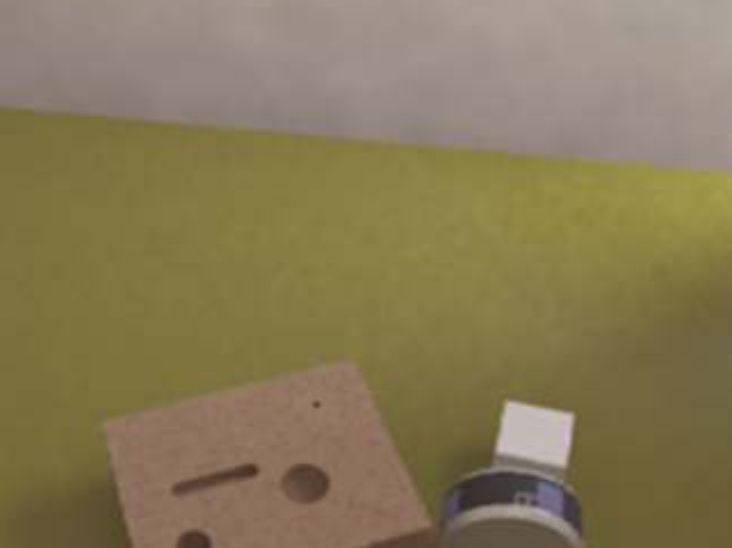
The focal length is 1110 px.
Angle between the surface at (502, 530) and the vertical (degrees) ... 0 deg
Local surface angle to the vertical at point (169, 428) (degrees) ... 90 deg
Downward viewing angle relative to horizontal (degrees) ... 44 deg
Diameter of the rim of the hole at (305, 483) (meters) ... 0.030 m
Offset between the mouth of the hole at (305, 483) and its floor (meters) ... 0.015 m
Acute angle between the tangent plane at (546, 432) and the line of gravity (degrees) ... 90 deg
